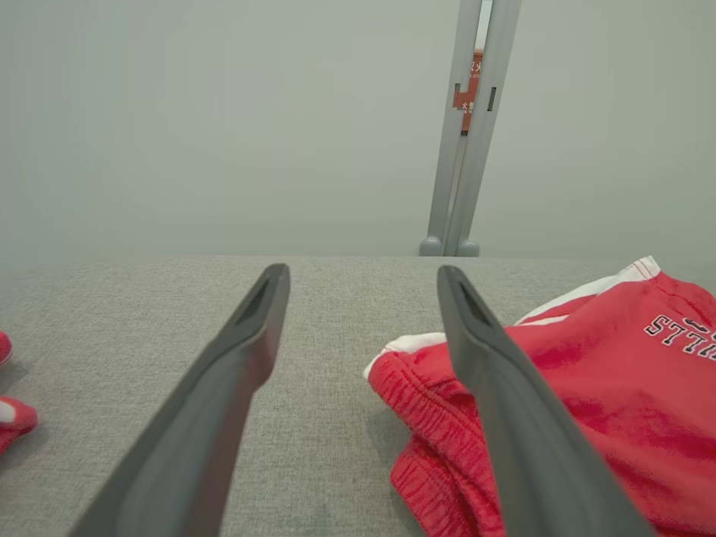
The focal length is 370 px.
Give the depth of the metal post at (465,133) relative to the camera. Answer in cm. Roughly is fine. 58 cm
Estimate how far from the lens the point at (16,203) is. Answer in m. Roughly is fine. 0.60 m
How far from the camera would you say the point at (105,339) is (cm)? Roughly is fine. 25 cm
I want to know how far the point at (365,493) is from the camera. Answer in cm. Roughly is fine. 17 cm
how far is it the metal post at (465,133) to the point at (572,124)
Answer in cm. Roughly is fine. 17 cm
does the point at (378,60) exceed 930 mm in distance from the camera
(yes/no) no
